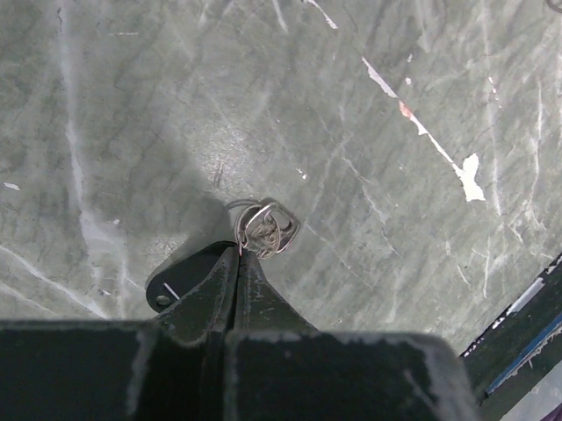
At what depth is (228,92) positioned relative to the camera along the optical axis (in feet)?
0.443

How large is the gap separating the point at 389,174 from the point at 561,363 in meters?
0.297

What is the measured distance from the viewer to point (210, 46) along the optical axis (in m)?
0.126

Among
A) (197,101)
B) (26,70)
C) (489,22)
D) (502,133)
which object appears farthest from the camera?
(502,133)

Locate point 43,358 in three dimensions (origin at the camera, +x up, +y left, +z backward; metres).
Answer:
(-0.013, 0.020, -0.031)

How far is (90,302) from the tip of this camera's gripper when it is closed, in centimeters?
6.5

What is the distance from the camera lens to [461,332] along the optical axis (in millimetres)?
268

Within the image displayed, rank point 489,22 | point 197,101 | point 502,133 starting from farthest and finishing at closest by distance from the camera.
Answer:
point 502,133 → point 489,22 → point 197,101

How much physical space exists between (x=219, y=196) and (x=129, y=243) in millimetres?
40

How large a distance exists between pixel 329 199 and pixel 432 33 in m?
0.079

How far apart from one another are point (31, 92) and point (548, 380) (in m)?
0.439

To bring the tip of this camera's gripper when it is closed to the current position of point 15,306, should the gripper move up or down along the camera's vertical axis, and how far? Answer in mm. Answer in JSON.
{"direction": "down", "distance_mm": 19}

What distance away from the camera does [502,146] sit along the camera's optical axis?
0.201 meters

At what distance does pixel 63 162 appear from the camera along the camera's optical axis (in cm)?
12.3

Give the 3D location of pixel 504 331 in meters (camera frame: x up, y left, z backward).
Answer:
(-0.089, -0.165, -0.288)

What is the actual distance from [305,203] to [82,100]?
9.6 centimetres

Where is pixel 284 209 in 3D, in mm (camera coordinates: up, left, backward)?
(1, -1, -166)

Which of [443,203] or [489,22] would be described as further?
[443,203]

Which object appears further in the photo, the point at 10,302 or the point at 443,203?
the point at 443,203

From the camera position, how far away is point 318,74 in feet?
0.476

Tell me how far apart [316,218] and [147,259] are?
7.6 cm

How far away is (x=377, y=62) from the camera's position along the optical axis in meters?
0.152

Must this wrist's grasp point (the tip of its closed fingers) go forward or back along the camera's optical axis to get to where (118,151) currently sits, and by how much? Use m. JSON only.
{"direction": "back", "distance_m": 0.020}

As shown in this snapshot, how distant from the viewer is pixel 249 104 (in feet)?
0.459

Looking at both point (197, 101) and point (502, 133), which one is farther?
point (502, 133)

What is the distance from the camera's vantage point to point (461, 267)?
9.21 inches

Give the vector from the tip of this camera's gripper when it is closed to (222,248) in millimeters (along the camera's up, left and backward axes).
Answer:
(2, 10, -13)
